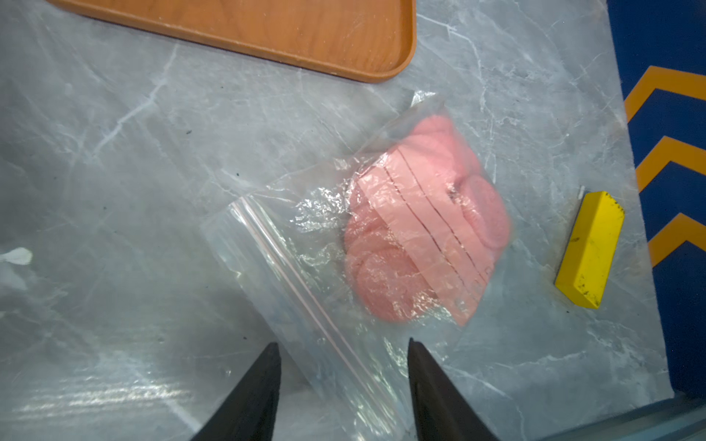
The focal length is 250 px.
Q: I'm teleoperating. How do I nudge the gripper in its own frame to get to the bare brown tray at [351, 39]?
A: The fingertips will meet the bare brown tray at [351, 39] after a gripper-frame move of 0.3 cm right, 11.3 cm up and 14.0 cm forward.
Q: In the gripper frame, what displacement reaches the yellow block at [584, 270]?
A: In the gripper's frame, the offset from the fingertips to the yellow block at [584, 270] is 18.3 cm right, 3.2 cm down and 9.1 cm forward.
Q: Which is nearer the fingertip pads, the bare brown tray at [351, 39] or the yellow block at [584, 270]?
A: Of the bare brown tray and the yellow block, the one with less distance to the fingertips is the bare brown tray.
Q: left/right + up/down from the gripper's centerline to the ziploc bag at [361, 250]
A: You point straight at the ziploc bag after moving 0.8 cm right and 1.4 cm up.
